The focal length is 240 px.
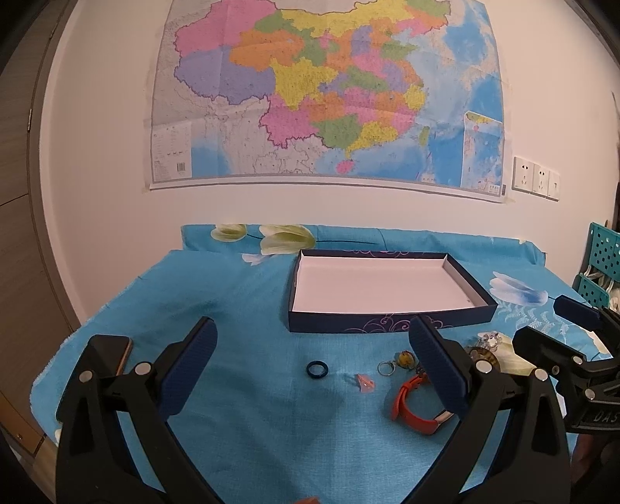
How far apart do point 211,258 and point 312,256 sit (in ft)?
0.678

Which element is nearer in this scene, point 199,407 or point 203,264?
point 199,407

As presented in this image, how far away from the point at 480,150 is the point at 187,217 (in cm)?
74.1

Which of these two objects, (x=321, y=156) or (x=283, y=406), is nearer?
(x=283, y=406)

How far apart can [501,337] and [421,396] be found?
0.164 m

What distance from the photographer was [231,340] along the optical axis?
0.841 feet

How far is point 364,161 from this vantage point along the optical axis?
469 millimetres

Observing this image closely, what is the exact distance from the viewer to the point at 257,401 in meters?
0.183

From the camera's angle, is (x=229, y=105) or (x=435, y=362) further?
(x=229, y=105)

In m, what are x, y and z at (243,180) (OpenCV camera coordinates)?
(-0.152, -0.155, 0.502)

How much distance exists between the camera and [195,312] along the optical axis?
0.293m

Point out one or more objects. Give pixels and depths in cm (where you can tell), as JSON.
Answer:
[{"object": "dark blue box", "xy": [388, 324], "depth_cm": 26.9}, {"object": "yellow-green bead charm", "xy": [399, 361], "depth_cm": 22.5}, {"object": "phone", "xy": [116, 351]}, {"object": "orange watch", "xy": [417, 407], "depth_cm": 17.2}, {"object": "blue flowered cloth", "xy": [240, 302], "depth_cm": 32.5}, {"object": "dark blue ring", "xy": [316, 367]}]

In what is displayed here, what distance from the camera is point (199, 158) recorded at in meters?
0.487

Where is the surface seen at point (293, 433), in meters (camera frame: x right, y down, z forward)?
(-0.015, 0.152, 0.154)

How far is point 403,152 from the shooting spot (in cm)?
45.3

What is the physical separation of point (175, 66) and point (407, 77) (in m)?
0.558

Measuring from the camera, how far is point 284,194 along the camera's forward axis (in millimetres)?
508

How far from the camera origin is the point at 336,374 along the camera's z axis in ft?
0.720
